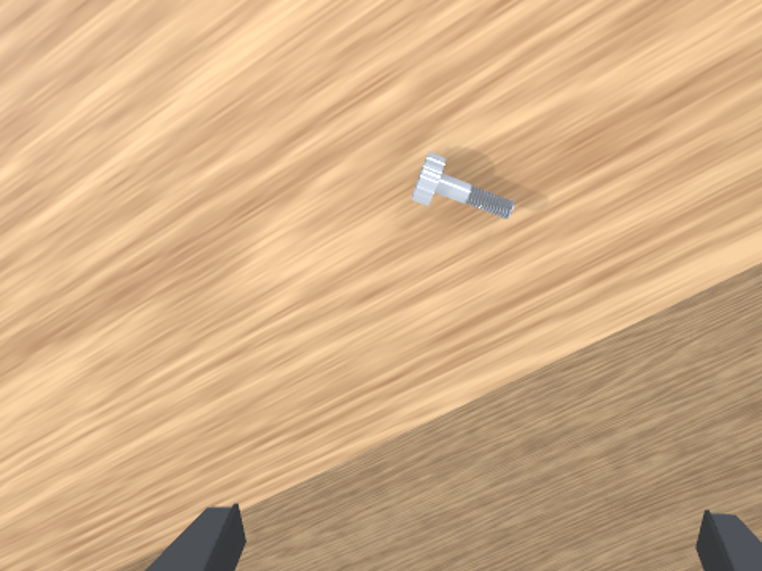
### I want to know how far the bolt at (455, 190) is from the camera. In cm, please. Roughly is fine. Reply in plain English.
23 cm.

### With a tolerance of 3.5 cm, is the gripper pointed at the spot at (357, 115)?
Nope.

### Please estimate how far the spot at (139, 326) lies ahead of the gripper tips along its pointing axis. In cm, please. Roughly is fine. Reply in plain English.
Approximately 15 cm.

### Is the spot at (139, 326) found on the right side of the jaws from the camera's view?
Nope.

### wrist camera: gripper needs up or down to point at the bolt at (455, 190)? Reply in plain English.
Looks like up.

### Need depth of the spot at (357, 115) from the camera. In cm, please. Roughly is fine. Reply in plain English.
23 cm, roughly.

